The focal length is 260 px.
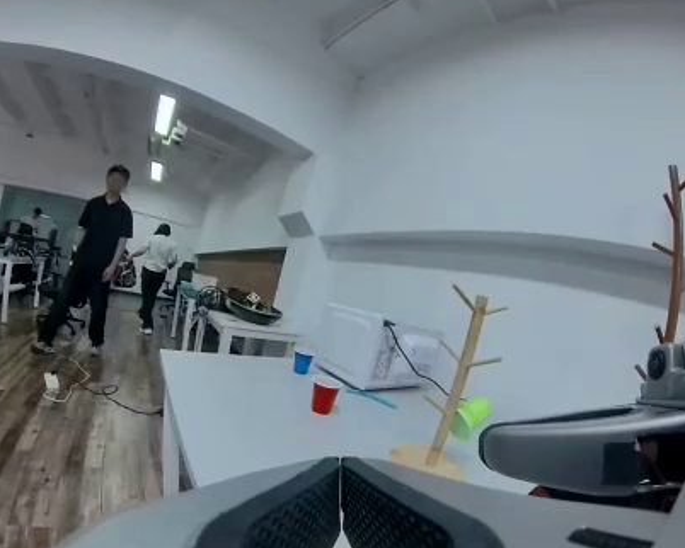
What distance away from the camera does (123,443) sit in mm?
940

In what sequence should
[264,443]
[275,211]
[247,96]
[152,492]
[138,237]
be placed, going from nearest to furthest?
[264,443]
[152,492]
[247,96]
[275,211]
[138,237]

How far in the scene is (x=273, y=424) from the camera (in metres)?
0.434

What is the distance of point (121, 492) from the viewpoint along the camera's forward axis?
0.637 meters

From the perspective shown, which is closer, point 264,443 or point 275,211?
point 264,443

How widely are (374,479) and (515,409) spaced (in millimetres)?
1148

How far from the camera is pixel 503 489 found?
33.2cm

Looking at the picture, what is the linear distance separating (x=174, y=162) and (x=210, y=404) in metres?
5.493

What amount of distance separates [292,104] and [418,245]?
147.5 cm

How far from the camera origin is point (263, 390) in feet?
1.942

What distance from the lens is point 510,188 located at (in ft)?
3.385

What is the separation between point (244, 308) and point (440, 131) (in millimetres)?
1561

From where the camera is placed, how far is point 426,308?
1.320 metres

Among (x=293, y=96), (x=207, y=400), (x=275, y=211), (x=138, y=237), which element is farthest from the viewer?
(x=138, y=237)

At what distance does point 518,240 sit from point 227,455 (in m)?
1.253

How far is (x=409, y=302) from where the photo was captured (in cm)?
141.3

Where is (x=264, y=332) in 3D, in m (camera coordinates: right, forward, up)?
(-0.475, 1.501, -0.348)

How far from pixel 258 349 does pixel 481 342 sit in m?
1.865

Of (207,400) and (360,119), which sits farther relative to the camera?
(360,119)

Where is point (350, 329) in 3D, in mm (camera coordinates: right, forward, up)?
(26, 841, -183)

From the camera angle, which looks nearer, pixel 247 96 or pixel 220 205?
pixel 247 96

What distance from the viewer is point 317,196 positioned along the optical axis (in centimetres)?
199.7

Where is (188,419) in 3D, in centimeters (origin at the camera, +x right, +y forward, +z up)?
(-27.7, 36.5, -24.7)
